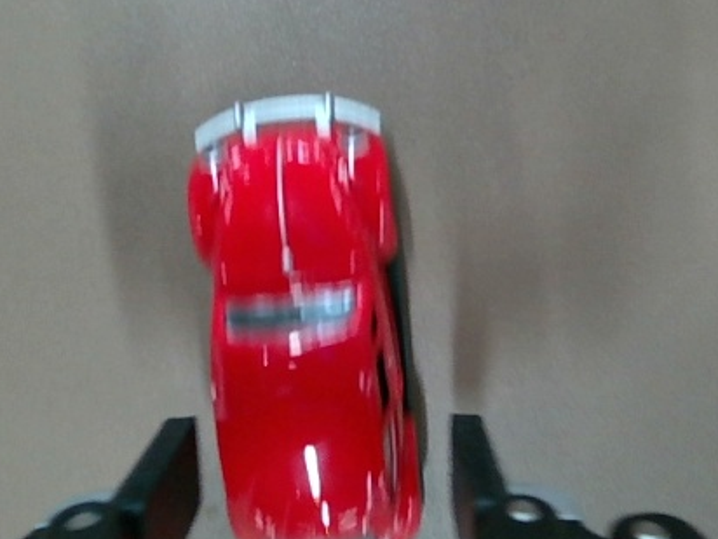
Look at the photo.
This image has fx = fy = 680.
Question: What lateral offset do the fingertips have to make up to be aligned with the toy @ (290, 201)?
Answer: From here, 0.2 inches to the left.

